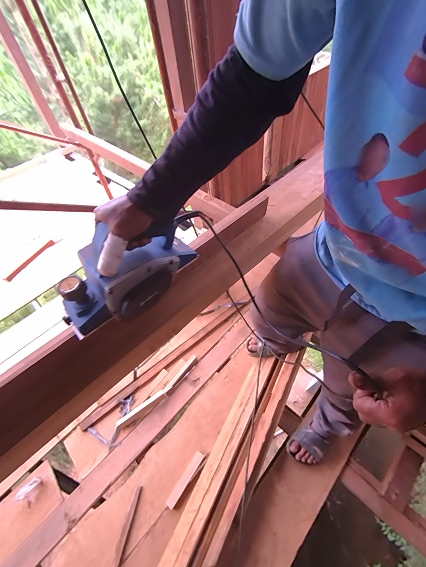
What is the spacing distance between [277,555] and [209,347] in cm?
73.5

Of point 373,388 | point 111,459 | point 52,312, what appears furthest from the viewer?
point 52,312

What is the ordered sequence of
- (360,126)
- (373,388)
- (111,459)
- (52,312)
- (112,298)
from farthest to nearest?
(52,312)
(111,459)
(112,298)
(373,388)
(360,126)

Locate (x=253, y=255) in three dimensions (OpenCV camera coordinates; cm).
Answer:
(10.4, -7.3, 64.8)

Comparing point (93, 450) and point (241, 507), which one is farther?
point (93, 450)

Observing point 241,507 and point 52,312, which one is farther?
point 52,312

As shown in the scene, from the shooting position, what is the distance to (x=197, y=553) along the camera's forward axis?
777 mm

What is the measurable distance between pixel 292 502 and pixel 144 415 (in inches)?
24.87

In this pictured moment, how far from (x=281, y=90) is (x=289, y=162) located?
1947 millimetres

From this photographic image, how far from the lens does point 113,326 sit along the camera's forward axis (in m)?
0.525

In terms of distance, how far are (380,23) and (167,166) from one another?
0.853 ft

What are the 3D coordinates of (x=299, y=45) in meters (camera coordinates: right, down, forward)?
(0.089, -0.243, 0.254)

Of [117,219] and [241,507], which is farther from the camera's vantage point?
[241,507]

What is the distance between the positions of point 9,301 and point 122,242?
5.258 ft

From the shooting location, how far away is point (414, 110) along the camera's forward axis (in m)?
0.193

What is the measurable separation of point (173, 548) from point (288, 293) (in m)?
0.894

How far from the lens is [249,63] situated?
293mm

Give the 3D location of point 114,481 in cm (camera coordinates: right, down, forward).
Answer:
(-36.8, 74.5, 93.6)

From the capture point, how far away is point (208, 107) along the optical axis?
0.332 metres

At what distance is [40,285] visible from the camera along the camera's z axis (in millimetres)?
1637

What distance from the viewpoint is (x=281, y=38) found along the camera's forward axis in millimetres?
253

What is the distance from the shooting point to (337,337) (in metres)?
0.535

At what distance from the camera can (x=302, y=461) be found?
90.6cm
